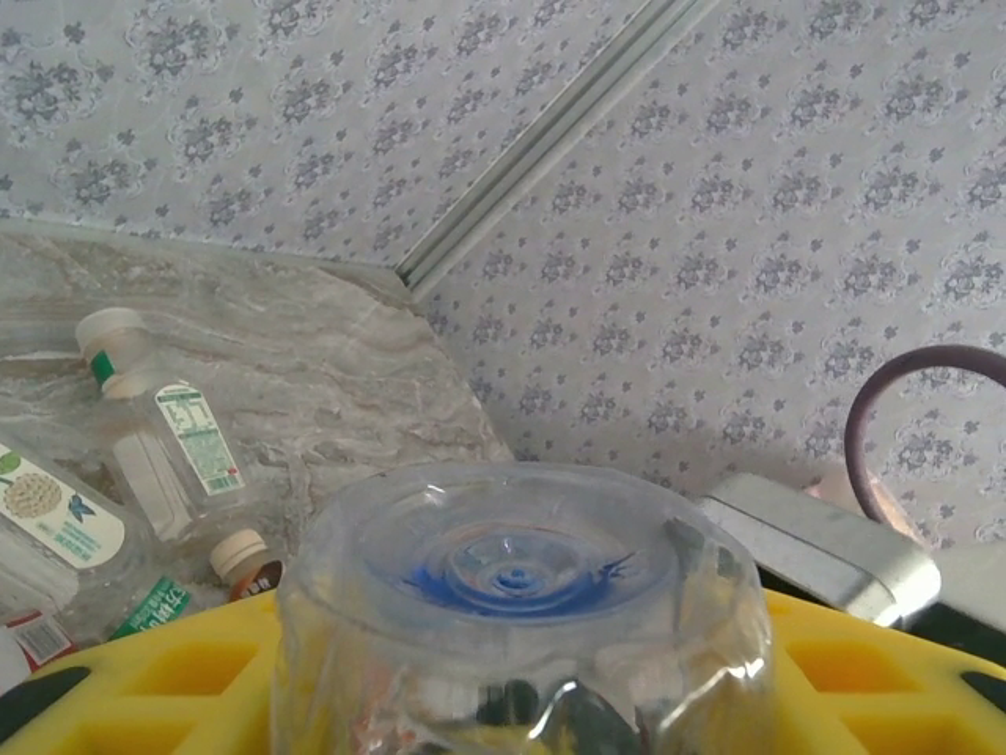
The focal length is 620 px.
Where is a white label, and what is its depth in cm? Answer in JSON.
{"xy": [65, 519], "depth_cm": 29.1}
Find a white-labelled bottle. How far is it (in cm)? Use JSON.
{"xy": [176, 471], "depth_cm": 36.0}
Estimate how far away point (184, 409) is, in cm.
37.7
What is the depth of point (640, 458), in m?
0.751
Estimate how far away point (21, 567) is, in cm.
27.6
